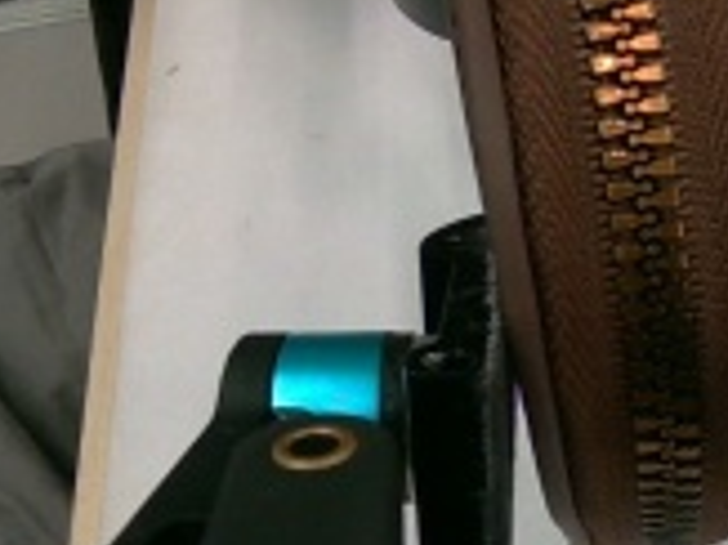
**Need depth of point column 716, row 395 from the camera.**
about 8.7cm

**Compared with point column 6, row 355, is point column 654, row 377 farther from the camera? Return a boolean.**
false

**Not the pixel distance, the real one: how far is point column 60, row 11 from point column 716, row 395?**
about 155.4cm

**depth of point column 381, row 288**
about 20.9cm

